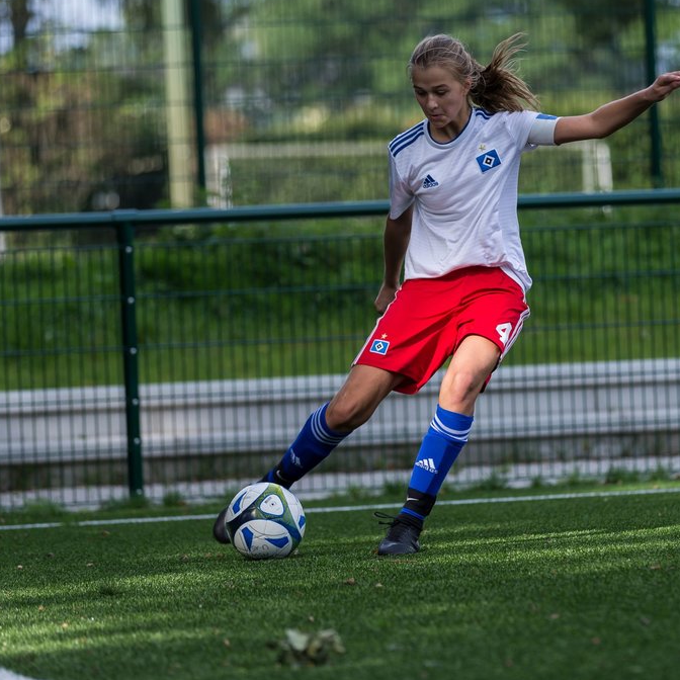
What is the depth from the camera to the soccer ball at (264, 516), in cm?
1138.3
